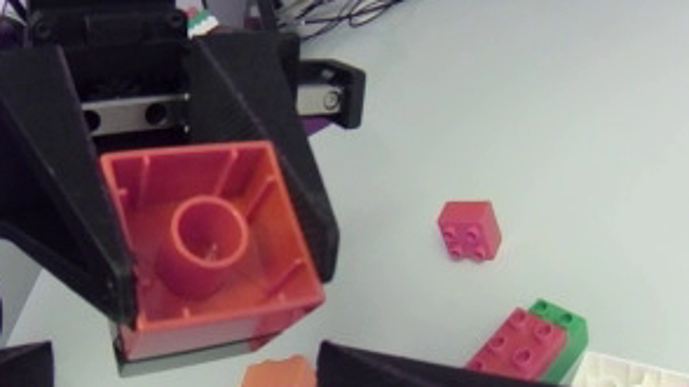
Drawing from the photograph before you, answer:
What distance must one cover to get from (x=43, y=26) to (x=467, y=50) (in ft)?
1.766

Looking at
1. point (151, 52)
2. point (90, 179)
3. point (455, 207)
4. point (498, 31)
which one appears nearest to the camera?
point (90, 179)

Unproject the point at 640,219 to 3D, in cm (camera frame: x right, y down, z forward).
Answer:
(18.3, 1.3, 28.8)

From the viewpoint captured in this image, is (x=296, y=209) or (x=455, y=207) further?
(x=455, y=207)

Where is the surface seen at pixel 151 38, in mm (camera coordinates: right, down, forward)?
(-54, -46, 144)

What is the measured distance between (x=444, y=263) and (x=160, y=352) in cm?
27.3

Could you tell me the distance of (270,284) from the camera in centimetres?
9.0

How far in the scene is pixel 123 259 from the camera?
6.8 centimetres

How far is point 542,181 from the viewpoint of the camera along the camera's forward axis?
359 millimetres

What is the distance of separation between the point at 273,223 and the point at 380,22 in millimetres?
815

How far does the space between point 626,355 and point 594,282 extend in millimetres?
53

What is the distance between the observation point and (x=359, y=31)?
0.858 meters

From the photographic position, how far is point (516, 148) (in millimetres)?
403

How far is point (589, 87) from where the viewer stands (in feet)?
1.387

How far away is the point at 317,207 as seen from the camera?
9.0cm

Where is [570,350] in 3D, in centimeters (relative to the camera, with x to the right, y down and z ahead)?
(11.2, 7.1, 23.2)

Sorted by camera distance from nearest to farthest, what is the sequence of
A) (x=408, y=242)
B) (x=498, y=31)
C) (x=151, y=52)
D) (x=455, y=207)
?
(x=151, y=52)
(x=455, y=207)
(x=408, y=242)
(x=498, y=31)

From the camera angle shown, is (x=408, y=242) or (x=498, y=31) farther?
(x=498, y=31)

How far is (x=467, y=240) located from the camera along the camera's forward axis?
0.319 metres

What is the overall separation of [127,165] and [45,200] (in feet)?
0.160

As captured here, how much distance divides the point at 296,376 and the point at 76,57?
0.161 m

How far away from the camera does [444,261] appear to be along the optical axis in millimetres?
341

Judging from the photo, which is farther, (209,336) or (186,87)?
(186,87)
